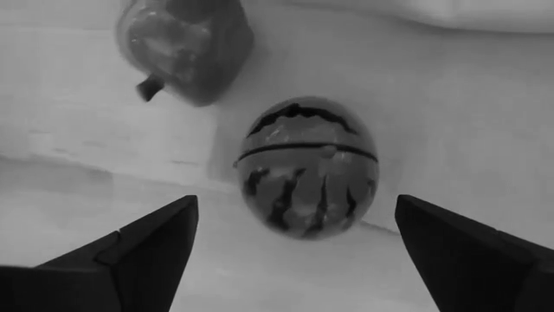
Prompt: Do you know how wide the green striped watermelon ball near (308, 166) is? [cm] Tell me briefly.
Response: 6 centimeters

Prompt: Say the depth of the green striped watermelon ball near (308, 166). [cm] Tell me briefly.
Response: 10 centimeters or so.

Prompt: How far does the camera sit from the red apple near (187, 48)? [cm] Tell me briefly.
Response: Roughly 12 centimeters.

